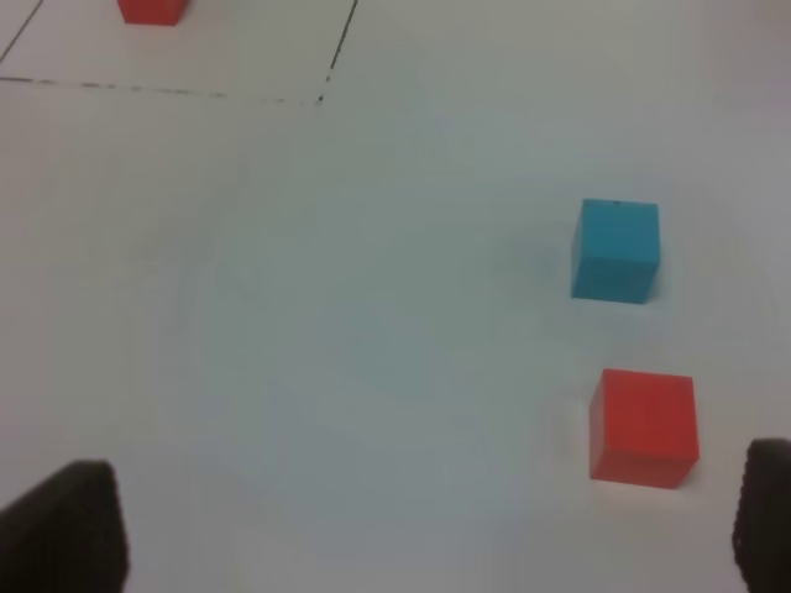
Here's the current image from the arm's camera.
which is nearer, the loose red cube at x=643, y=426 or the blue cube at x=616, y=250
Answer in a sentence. Checking the loose red cube at x=643, y=426 against the blue cube at x=616, y=250, the one with less depth is the loose red cube.
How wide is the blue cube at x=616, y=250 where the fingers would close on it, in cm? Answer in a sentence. Width-wise, the blue cube at x=616, y=250 comes in at 4.3 centimetres.
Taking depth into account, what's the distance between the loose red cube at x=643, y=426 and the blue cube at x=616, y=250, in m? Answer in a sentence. Going straight from the loose red cube at x=643, y=426 to the blue cube at x=616, y=250 covers 0.102 metres.
